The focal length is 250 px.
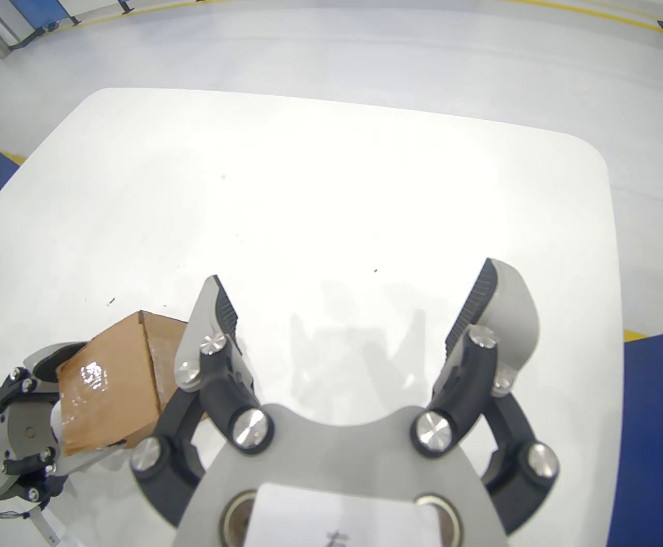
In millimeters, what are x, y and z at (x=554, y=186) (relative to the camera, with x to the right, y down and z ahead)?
(249, -87, 281)

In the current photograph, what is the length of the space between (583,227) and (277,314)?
0.335 meters

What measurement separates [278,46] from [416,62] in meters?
1.071

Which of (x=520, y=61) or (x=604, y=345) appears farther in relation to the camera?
(x=520, y=61)

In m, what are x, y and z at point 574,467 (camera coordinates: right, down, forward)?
(0.180, 0.160, 0.173)

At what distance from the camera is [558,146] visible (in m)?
0.305

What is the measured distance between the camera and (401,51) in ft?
5.174

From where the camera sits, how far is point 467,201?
0.936 feet

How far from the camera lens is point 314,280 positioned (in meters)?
0.265

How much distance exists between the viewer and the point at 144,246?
31.0cm

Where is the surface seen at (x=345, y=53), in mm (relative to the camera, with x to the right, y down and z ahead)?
(35, -1426, 1643)

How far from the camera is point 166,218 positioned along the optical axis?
325 millimetres

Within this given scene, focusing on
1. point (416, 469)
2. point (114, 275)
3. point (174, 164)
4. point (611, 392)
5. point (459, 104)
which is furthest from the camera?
point (459, 104)

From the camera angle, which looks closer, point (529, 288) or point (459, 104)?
point (529, 288)

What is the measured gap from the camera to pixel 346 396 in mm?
214

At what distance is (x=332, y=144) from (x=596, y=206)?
32.4cm

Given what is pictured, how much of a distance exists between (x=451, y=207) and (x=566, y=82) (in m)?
1.783

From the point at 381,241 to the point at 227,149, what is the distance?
0.282 meters

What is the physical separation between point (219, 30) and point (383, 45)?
1571mm

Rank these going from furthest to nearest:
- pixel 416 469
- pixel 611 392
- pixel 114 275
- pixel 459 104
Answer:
pixel 459 104
pixel 114 275
pixel 611 392
pixel 416 469

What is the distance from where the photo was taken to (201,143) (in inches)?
15.15

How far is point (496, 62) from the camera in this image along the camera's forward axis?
1421 millimetres

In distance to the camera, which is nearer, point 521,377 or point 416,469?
point 416,469
